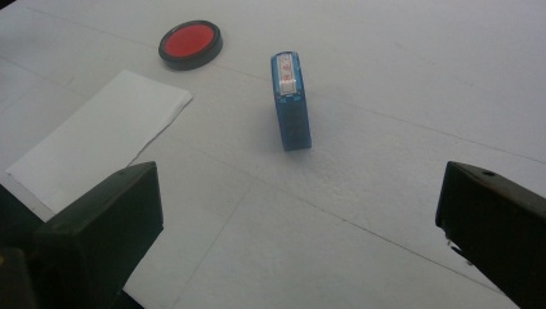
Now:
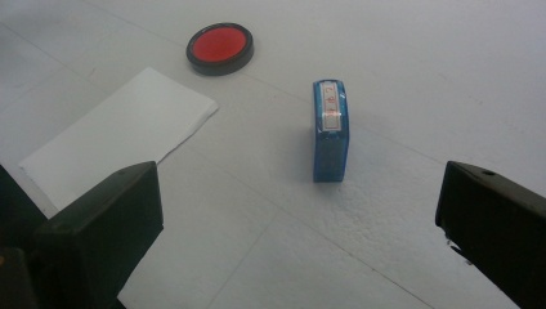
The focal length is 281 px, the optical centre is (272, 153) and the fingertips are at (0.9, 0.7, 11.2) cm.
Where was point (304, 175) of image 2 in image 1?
[275, 146]
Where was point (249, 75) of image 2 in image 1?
[219, 65]
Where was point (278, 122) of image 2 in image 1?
[249, 103]
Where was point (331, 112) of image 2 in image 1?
[287, 78]
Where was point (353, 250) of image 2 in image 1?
[324, 206]
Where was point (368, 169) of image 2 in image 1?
[334, 133]
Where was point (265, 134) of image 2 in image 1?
[237, 115]
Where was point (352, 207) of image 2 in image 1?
[321, 169]
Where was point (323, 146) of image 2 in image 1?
[285, 112]
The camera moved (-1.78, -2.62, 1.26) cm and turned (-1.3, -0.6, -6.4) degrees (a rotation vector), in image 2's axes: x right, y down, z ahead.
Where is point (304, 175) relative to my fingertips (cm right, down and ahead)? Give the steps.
Match in image 1: (275, 146)
Lens distortion: small
With the camera's turn undone = (275, 146) rotated by (1.3, 0.6, 6.4) degrees = (279, 140)
Parallax in y = 140 - 175 = -35 px
Pixels from centre = 140 - 153 = -13 px
Depth = (focal length * move down - pixels from centre * move ahead) / parallax = (281 * (-2.62) - (-13) * 1.26) / (-35) = (-736.22 - (-16.38)) / (-35) = -719.84 / (-35) = 20.6 cm
Right of the camera = (x - centre x) * depth / focal length = (304 - 272) * 20.6 / 281 = 2.3 cm
Down from the camera = (y - centre y) * depth / focal length = (175 - 153) * 20.6 / 281 = 1.6 cm
Offset = (right, down, depth) - fingertips = (2.3, 1.6, 20.6) - (0.9, 0.7, 11.2) = (1.4, 0.9, 9.4) cm
Would the fingertips close on that exact spot? no
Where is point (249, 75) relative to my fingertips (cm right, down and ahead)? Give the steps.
Match in image 1: (219, 65)
Lens distortion: small
With the camera's turn undone = (219, 65) rotated by (1.3, 0.6, 6.4) degrees = (232, 53)
Parallax in y = 53 - 75 = -22 px
Pixels from centre = 53 - 153 = -100 px
Depth = (focal length * move down - pixels from centre * move ahead) / parallax = (281 * (-2.62) - (-100) * 1.26) / (-22) = (-736.22 - (-126)) / (-22) = -610.22 / (-22) = 27.7 cm
Right of the camera = (x - centre x) * depth / focal length = (249 - 272) * 27.7 / 281 = -2.3 cm
Down from the camera = (y - centre y) * depth / focal length = (75 - 153) * 27.7 / 281 = -7.7 cm
Offset = (right, down, depth) - fingertips = (-2.3, -7.7, 27.7) - (0.9, 0.7, 11.2) = (-3.2, -8.4, 16.5) cm
Would the fingertips close on that exact spot? no
